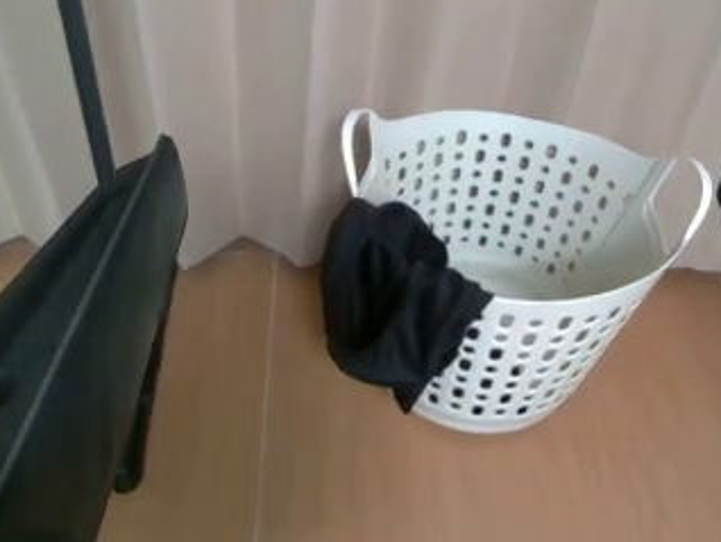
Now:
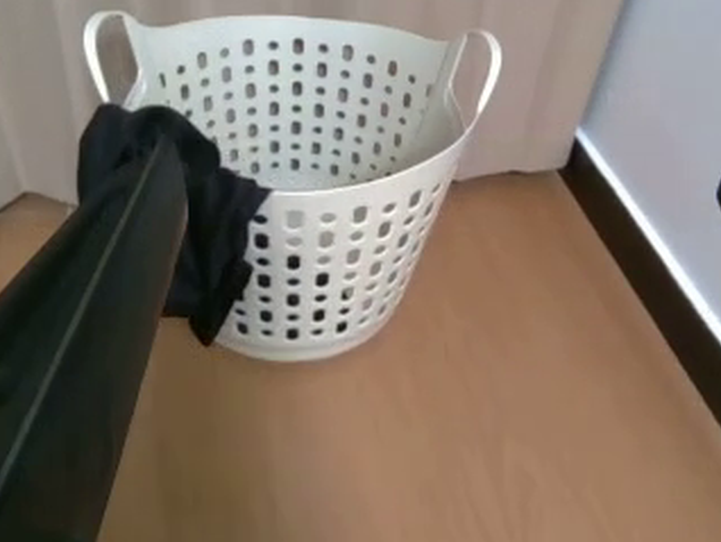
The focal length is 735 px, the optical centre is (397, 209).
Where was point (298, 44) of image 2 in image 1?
[506, 138]
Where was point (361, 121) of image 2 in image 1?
[553, 212]
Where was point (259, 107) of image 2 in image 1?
[460, 189]
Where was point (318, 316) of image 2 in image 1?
[504, 399]
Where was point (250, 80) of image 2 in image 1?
[457, 165]
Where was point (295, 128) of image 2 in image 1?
[489, 209]
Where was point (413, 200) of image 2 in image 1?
[612, 314]
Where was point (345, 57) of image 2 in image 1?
[548, 155]
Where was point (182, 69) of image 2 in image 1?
[404, 154]
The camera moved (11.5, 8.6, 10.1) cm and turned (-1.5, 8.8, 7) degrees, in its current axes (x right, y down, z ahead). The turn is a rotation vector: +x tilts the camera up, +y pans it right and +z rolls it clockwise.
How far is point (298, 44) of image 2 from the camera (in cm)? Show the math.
In image 1: (506, 138)
Lens distortion: small
Without the rotation = (506, 138) rotated by (1.5, -8.8, -7) degrees = (382, 114)
Parallax in x = 382 − 298 = 84 px
Pixels from centre = 382 − 397 = -15 px
Depth = (focal length × move right − pixels from centre × move ahead) ÷ parallax = (735 × 11.5 − (-15) × 10.1) ÷ 84 = (8452.5 − (-151.5)) ÷ 84 = 8604 ÷ 84 = 102.4 cm
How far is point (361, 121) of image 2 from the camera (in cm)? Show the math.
In image 1: (553, 212)
Lens distortion: small
Without the rotation = (553, 212) rotated by (1.5, -8.8, -7) degrees = (436, 181)
Parallax in x = 436 − 361 = 75 px
Pixels from centre = 436 − 397 = 39 px
Depth = (focal length × move right − pixels from centre × move ahead) ÷ parallax = (735 × 11.5 − 39 × 10.1) ÷ 75 = (8452.5 − 393.9) ÷ 75 = 8058.6 ÷ 75 = 107.4 cm
